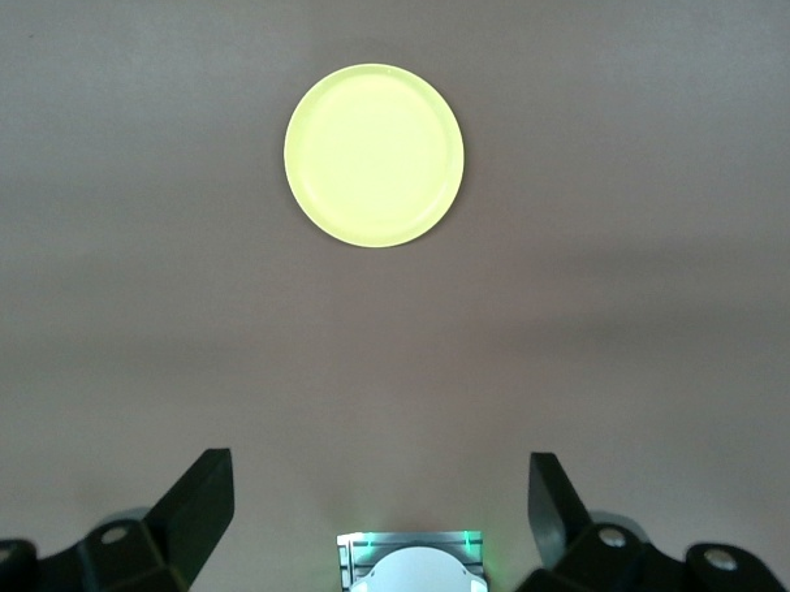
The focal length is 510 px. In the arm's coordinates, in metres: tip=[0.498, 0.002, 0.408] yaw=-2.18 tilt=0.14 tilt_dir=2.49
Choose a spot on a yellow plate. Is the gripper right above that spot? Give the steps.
Yellow plate: at (374, 139)
Where the gripper would land: (408, 241)
Gap right in the image ≈ -0.034 m
Gap up in the image ≈ 0.109 m
Image right, in the arm's axes = (cos(yaw), sin(yaw)) = (cos(-2.18), sin(-2.18)) = (-0.572, -0.820)
Image up, in the arm's axes = (-sin(yaw), cos(yaw)) = (0.820, -0.572)
Move = gap right · image right + gap up · image up = -0.034 · (-0.572, -0.820) + 0.109 · (0.820, -0.572) = (0.109, -0.034) m
New position = tip + move = (0.498, 0.002) + (0.109, -0.034) = (0.607, -0.032) m
Distance to move = √(0.109² + (-0.034)²) = 0.114 m
Lined up (within 0.02 m)? 0.114 ≥ 0.02, so no
